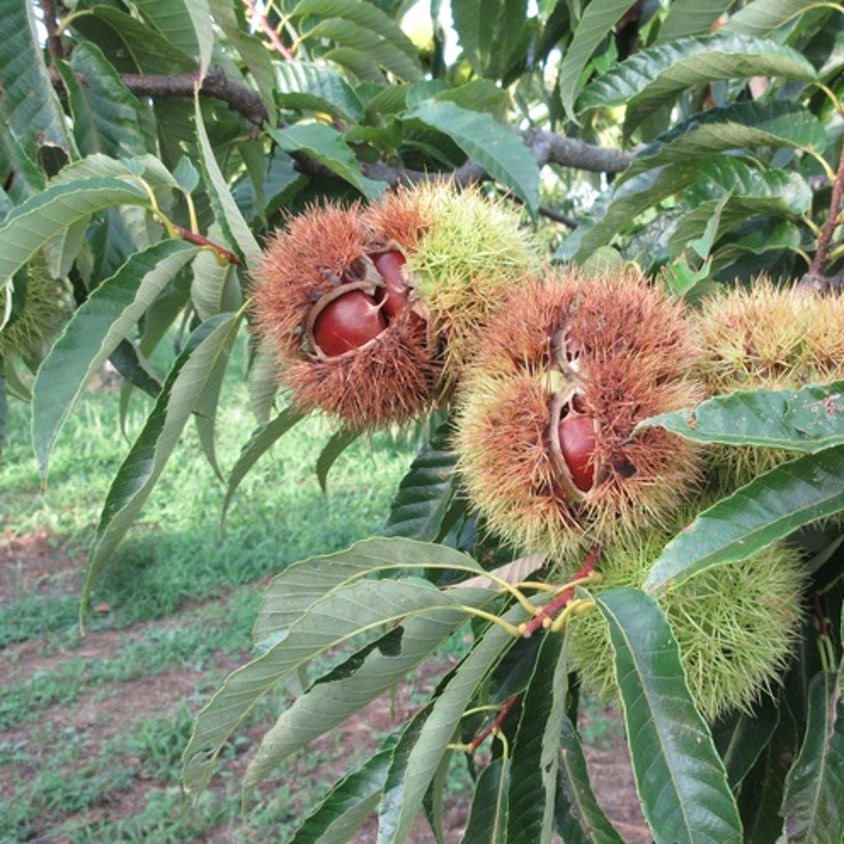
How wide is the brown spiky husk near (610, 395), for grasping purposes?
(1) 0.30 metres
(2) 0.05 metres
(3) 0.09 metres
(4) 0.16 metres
3
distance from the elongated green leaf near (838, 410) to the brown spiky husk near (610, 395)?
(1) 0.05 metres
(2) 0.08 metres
2
